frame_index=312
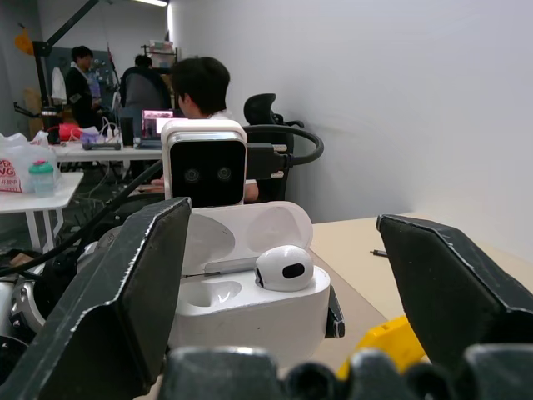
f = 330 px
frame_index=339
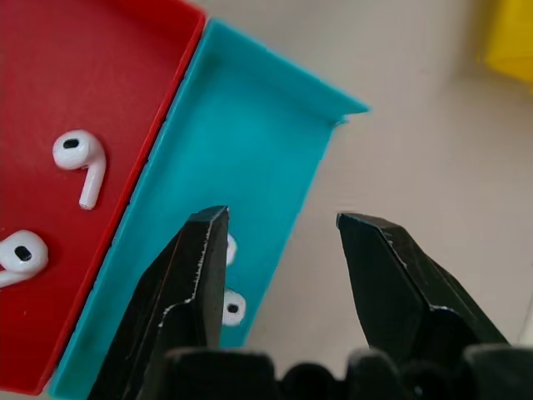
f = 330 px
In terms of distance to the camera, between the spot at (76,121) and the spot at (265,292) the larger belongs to the spot at (265,292).
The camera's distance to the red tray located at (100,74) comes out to 14.3 centimeters.
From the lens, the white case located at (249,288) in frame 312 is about 12.4 centimeters away.
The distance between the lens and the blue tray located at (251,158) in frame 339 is 16.5 centimeters.
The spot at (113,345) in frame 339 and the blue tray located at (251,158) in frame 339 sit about 11.8 centimeters from each other.
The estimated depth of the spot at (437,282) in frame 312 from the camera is 7.2 centimeters.
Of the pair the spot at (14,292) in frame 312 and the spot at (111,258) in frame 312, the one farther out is the spot at (14,292) in frame 312.
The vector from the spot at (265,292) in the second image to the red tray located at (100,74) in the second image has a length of 12.8 centimeters.
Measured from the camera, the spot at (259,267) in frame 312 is 12.9 centimeters away.
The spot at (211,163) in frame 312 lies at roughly 16.8 centimeters from the camera.
